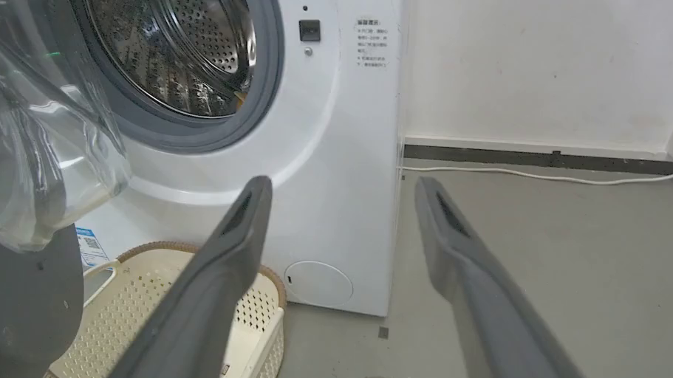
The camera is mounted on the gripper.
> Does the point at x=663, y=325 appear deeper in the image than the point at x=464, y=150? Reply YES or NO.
NO
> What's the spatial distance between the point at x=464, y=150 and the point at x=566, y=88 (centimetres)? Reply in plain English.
Between the point at x=464, y=150 and the point at x=566, y=88, the distance is 27.5 cm.
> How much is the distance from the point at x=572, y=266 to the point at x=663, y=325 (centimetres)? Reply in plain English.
Between the point at x=572, y=266 and the point at x=663, y=325, the distance is 16.1 cm.
